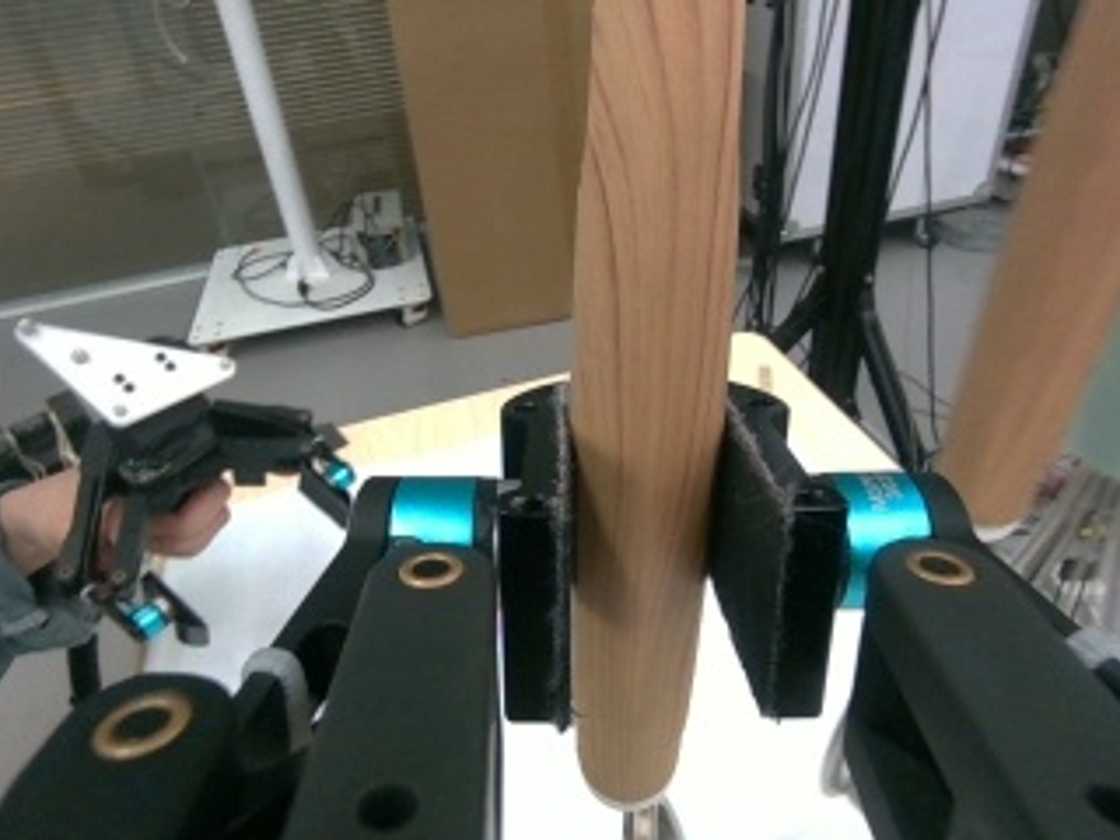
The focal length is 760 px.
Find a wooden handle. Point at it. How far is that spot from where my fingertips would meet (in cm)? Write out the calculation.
Where the fingertips would meet: pixel (620, 462), depth ~ 11.2 cm
Wooden handle: pixel (659, 166), depth ~ 7.6 cm
Ahead = object depth - fingertip depth = 7.6 - 11.2 = -3.6 cm
Right of the fingertips ~ 0.1 cm
Down from the fingertips ~ -3.2 cm
Straight-line distance = sqrt(ahead**2 + right**2 + down**2) = sqrt((-3.6)**2 + 0.1**2 + (-3.2)**2) = 4.8 cm
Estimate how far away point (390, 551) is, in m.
0.071
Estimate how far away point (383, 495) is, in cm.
8.2
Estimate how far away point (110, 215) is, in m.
2.411
